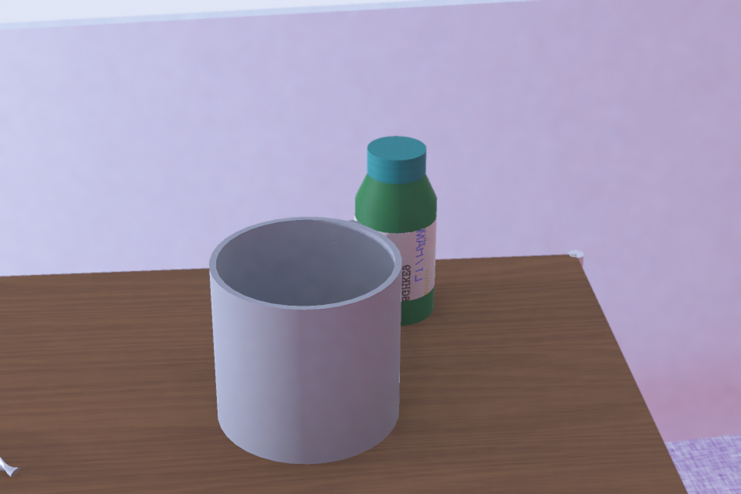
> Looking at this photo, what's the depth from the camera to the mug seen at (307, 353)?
About 58.1 centimeters.
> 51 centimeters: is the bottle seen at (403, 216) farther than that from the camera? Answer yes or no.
Yes.
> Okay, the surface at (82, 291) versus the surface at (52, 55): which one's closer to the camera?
The surface at (82, 291).
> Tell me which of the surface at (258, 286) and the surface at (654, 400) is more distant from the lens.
The surface at (654, 400).
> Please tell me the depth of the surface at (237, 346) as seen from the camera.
About 59.3 centimeters.
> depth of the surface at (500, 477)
About 60.1 centimeters.
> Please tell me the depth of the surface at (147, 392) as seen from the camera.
About 65.8 centimeters.
